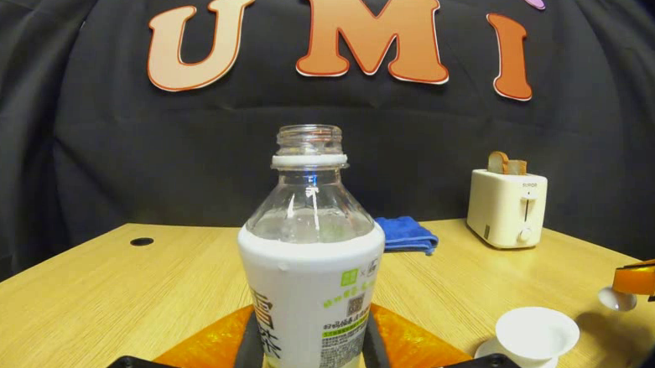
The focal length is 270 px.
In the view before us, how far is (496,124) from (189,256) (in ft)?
2.70

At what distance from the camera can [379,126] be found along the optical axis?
60.1cm

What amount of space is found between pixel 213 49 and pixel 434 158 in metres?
0.62

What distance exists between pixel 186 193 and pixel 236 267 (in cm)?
30.4

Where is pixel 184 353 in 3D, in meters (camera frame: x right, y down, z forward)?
(-0.059, 0.082, 0.079)

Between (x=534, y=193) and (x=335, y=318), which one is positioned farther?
(x=534, y=193)

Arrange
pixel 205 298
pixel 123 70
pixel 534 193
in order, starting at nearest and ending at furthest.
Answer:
pixel 205 298
pixel 534 193
pixel 123 70

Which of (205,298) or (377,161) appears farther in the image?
(377,161)

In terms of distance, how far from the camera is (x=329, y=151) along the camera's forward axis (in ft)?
0.35

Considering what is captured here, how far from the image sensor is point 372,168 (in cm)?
62.1

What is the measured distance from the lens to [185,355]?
78 mm

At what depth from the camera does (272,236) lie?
0.09 meters

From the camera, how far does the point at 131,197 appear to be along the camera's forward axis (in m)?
0.58

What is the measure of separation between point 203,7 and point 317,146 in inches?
29.61

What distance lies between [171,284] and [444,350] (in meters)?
0.38

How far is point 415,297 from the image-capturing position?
317 millimetres

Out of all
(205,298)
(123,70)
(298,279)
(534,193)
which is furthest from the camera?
(123,70)

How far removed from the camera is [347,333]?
10.1 cm

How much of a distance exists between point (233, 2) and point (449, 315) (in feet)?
2.85

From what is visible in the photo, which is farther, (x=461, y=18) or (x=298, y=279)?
(x=461, y=18)

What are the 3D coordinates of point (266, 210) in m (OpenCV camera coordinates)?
(-0.024, 0.012, 0.104)

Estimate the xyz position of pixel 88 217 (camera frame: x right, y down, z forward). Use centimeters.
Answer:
(-67.2, 10.4, 52.8)

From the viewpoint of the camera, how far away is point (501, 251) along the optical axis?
441 millimetres
